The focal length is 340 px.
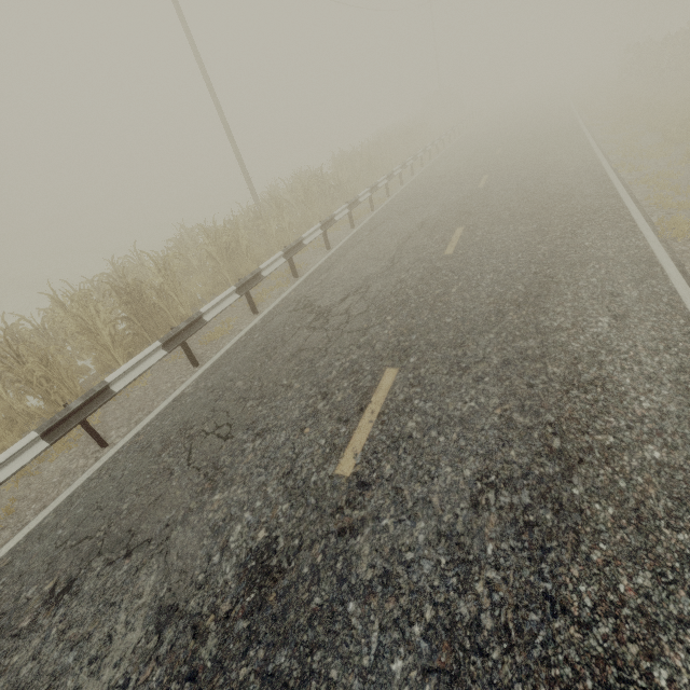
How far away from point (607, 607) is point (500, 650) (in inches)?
30.9

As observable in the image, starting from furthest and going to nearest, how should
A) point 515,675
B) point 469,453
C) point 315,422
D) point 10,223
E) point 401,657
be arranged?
point 10,223, point 315,422, point 469,453, point 401,657, point 515,675

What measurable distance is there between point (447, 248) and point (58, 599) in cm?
839

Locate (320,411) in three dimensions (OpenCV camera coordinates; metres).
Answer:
(-0.32, 0.87, 4.50)

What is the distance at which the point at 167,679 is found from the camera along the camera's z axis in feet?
8.28

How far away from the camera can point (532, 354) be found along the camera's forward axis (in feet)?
14.7

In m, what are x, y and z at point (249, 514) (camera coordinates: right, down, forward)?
(-0.97, 1.72, 3.49)

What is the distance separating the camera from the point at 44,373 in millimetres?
6035

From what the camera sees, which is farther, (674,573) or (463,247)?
(463,247)

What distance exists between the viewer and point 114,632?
2887 mm

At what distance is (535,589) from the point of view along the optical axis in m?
2.47

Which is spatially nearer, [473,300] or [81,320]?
[473,300]

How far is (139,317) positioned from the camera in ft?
25.1

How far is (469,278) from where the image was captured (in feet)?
21.5

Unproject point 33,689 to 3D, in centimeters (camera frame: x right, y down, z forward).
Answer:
(-243, 269, 269)

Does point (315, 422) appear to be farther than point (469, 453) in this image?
Yes

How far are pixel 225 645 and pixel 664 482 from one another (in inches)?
148

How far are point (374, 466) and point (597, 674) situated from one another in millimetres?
2079

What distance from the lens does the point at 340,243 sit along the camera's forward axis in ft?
35.7

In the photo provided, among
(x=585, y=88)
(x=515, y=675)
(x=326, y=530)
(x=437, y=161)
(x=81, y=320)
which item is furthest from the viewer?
(x=585, y=88)

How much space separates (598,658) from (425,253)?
7.24 m

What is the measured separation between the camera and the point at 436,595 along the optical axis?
2.56m
